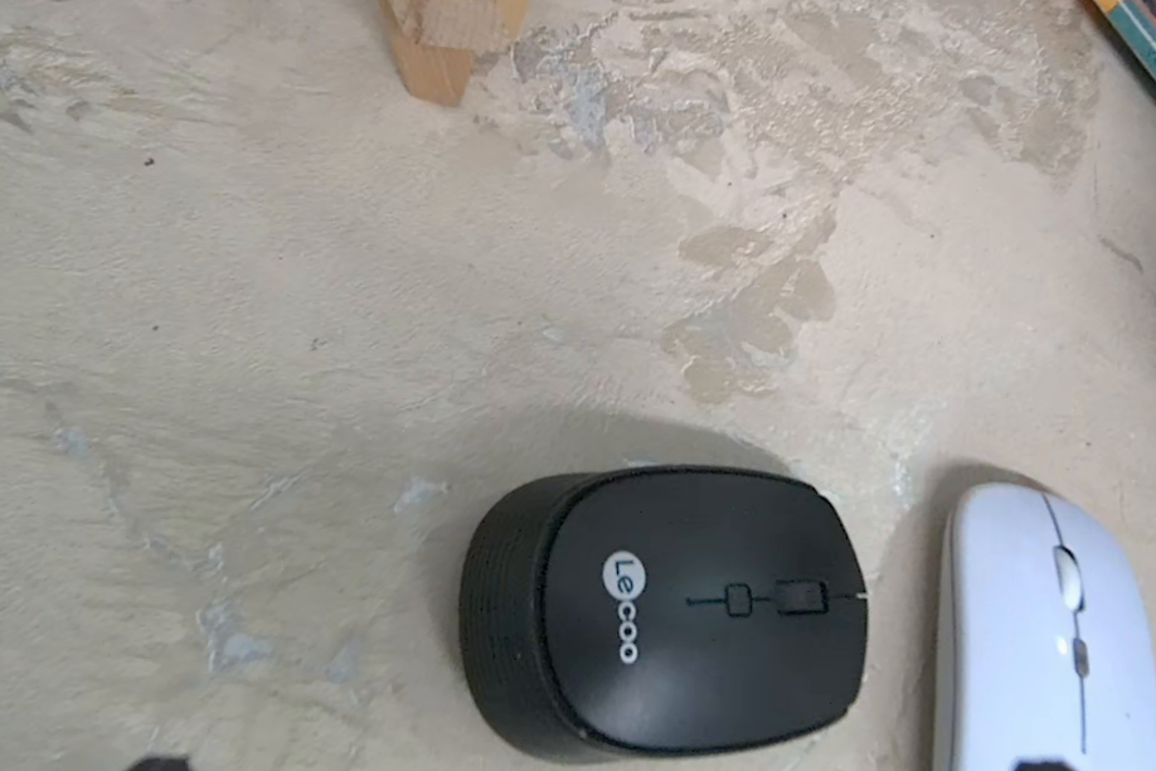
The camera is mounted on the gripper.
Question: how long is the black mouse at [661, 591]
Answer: Somewhere around 3.6 inches.

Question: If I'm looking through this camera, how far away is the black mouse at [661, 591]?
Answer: 6.9 inches.

